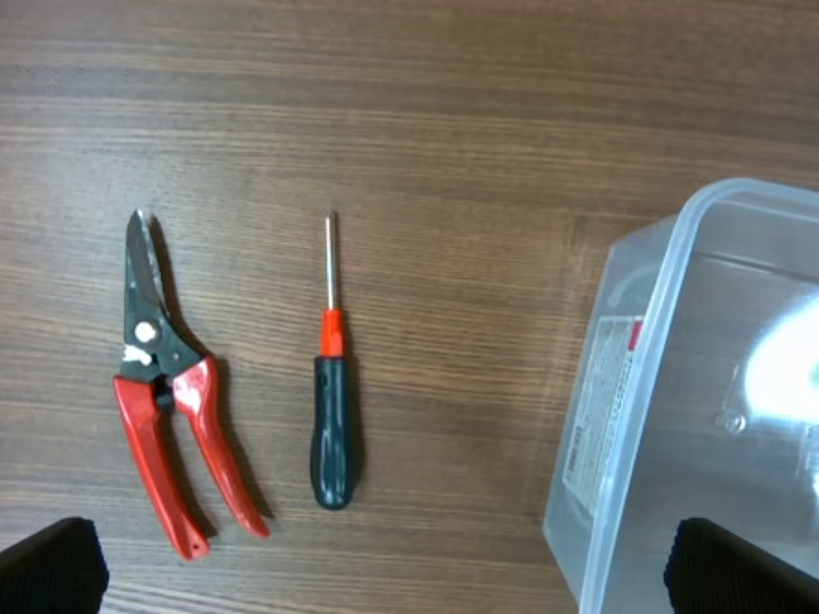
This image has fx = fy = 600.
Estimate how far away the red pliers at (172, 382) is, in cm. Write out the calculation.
Real span ≈ 5.0 cm
Edges: (119, 400), (216, 369)
Span in the image = sqrt((216 - 119)^2 + (400 - 369)^2) = 102 px
Distance = focal length * real span / span in the image = 600 * 5.0 / 102 = 29.4 cm
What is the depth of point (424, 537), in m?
0.313
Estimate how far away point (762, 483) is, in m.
0.313
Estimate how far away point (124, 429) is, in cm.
29.5
